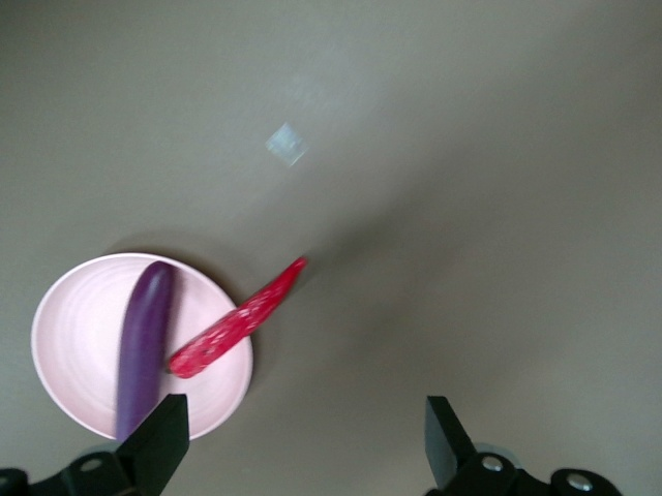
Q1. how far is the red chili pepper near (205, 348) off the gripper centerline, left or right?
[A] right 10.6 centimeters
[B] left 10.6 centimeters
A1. B

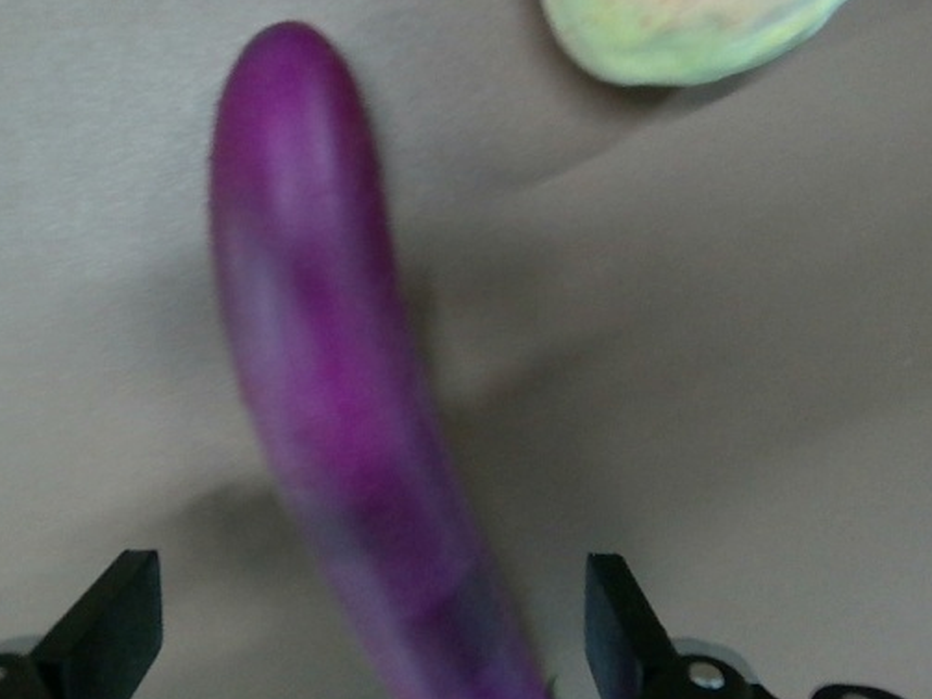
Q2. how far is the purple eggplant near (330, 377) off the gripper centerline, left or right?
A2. Left 0.8 centimeters.

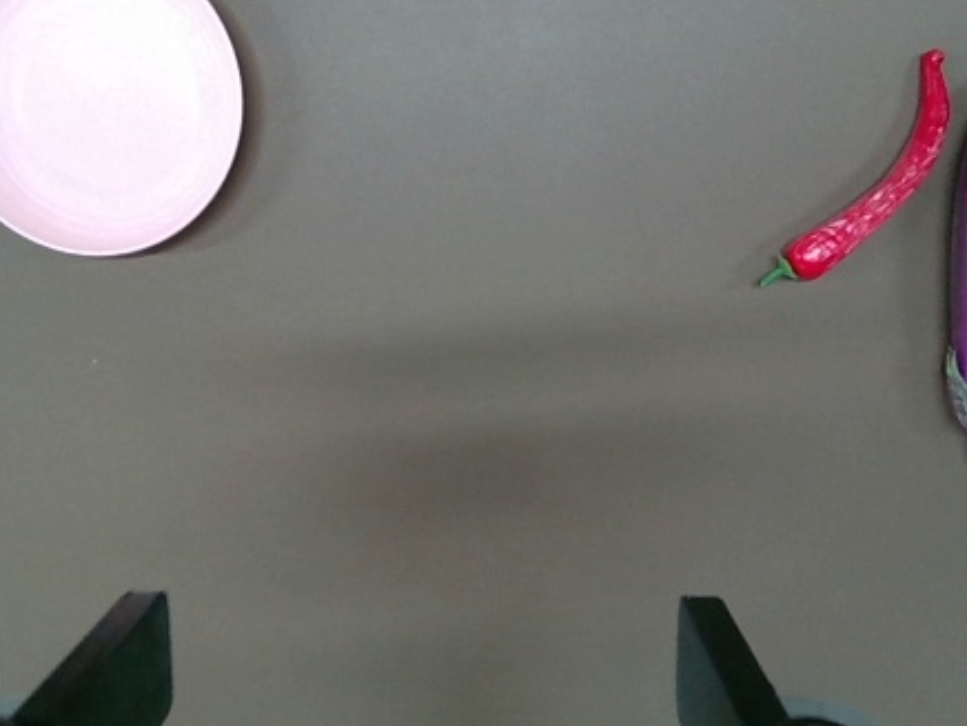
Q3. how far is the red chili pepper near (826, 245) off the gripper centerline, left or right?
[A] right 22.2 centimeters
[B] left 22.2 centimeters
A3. A

